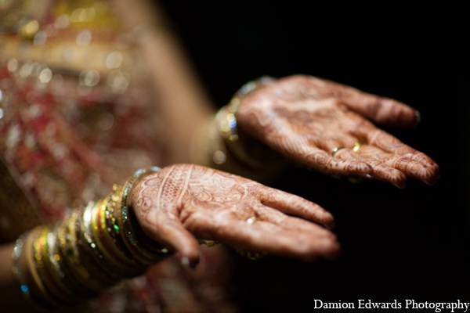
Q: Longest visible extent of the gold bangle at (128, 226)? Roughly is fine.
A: 63mm.
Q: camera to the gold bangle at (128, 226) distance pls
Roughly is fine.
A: 342mm.
